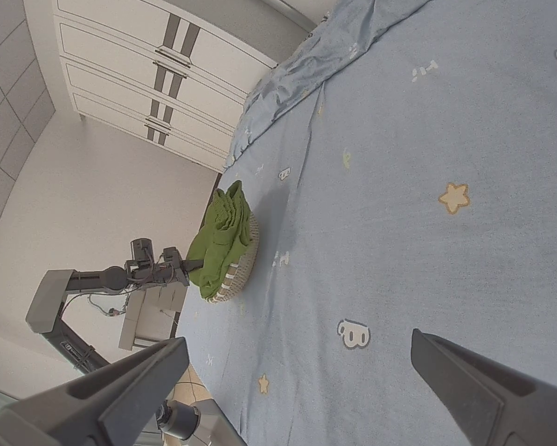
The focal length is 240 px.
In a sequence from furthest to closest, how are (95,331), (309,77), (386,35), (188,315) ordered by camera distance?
(95,331) > (188,315) > (309,77) > (386,35)

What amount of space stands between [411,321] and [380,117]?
0.33m

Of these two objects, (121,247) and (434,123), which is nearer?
(434,123)

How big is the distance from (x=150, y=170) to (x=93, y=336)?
2.36 meters

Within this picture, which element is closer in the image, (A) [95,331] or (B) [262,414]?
(B) [262,414]

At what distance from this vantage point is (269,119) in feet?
2.89

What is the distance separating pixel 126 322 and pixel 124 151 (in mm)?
2299

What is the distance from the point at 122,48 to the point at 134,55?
91mm

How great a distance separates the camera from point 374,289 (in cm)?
27.6

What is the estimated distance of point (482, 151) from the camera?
205 mm

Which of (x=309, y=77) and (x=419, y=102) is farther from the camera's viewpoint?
(x=309, y=77)

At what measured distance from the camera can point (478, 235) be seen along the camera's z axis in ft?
0.62

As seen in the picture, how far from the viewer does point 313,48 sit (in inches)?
25.30

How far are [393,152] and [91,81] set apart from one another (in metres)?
2.28

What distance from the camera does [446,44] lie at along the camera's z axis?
0.28 meters

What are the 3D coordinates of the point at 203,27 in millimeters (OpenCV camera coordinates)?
(-409, -1026, 1037)

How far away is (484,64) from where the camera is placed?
21.5cm

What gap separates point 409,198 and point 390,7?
0.48m

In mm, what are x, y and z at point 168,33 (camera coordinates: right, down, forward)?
(-634, -1060, 1084)

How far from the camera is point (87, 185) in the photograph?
109.00 inches

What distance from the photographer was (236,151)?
47.07 inches

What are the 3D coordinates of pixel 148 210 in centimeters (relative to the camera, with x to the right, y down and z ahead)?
(-179.2, -17.4, 310.0)

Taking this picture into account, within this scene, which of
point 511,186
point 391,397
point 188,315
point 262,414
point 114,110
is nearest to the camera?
point 511,186
